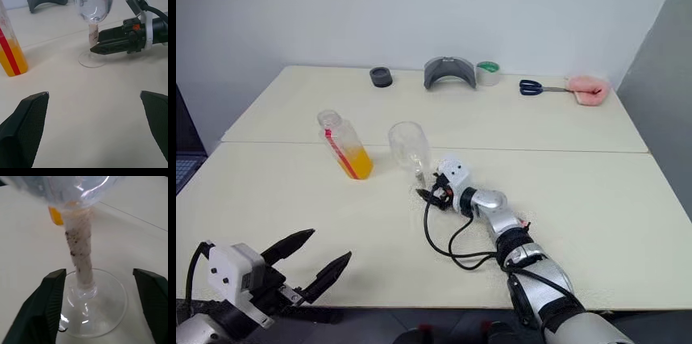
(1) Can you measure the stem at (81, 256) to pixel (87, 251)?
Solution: 0.5 cm
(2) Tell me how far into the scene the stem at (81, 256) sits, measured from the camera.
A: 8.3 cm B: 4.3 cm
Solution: A
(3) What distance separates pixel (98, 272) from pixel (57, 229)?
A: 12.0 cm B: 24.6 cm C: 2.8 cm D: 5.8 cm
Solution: A
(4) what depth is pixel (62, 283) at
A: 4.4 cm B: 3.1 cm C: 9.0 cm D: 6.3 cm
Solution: C
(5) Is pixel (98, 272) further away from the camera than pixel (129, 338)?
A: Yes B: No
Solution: A
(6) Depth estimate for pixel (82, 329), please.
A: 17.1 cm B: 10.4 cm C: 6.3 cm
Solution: B
